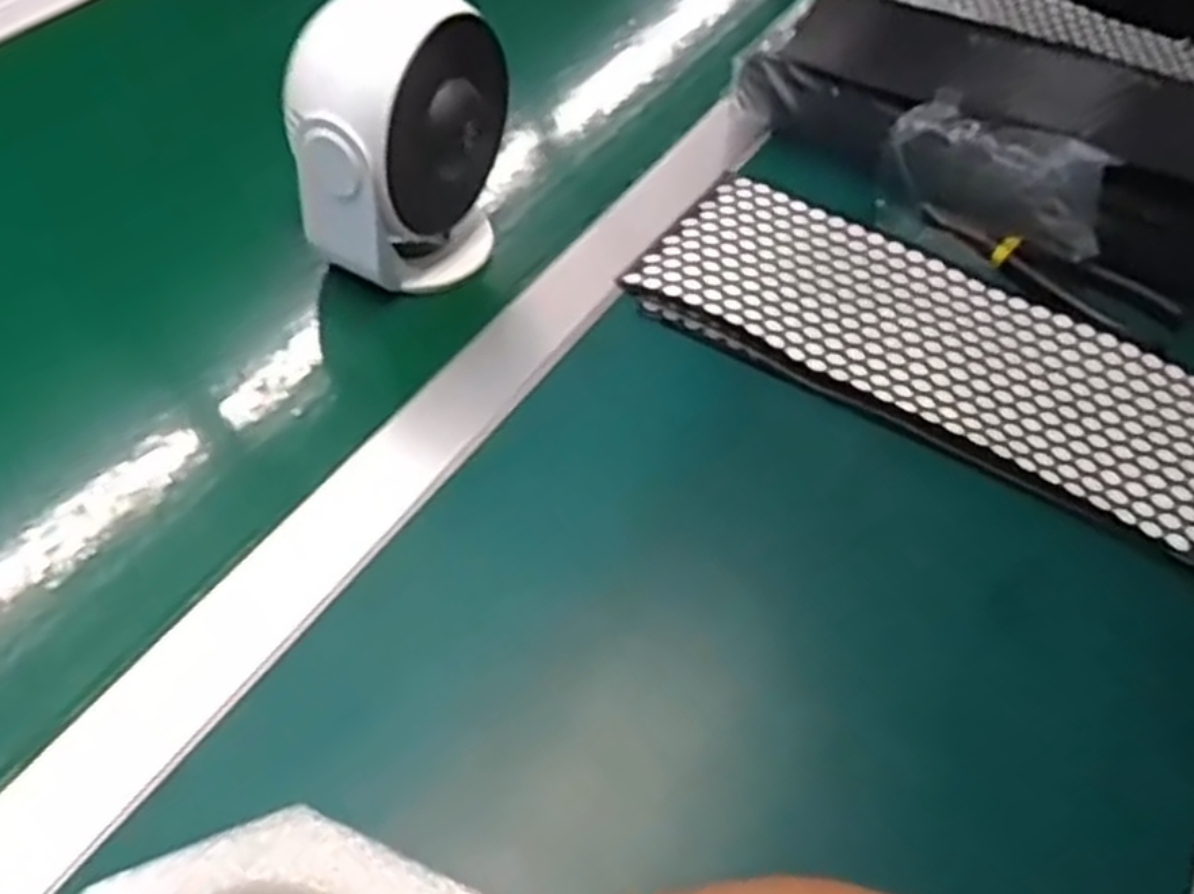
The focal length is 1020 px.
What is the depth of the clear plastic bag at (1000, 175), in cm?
58.9
